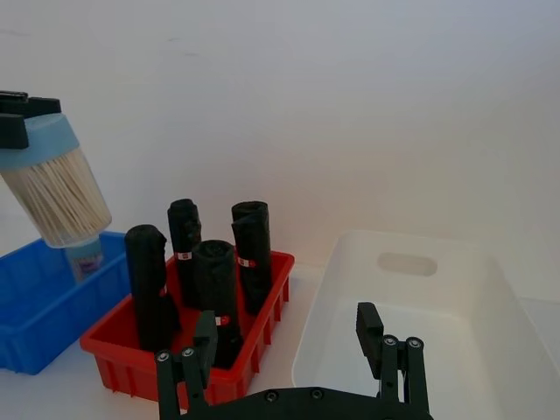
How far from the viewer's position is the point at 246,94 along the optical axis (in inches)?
21.08

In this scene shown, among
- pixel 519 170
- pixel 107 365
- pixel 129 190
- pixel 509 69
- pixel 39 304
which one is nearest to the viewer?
pixel 107 365

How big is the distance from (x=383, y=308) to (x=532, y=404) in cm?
21.5

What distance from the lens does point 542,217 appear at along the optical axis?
0.476m

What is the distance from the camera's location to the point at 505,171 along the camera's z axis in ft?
1.535

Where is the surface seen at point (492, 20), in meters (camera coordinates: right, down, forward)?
(0.255, -0.227, 0.408)

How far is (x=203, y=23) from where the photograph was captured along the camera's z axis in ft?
1.682

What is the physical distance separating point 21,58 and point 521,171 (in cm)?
85.3

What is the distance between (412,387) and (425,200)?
1.409 feet

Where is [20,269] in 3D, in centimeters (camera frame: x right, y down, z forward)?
(-39.5, 9.0, 52.3)

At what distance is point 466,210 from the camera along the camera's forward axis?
0.504 metres

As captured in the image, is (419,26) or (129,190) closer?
(419,26)

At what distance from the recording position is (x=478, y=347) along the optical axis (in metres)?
0.409

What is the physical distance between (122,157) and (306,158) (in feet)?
1.170

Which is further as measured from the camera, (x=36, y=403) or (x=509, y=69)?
(x=509, y=69)

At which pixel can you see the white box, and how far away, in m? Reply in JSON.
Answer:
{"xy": [411, 320], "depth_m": 0.472}

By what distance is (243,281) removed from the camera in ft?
1.536

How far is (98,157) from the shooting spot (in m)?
0.669

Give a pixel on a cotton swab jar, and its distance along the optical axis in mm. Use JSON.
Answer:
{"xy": [59, 191], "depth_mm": 212}
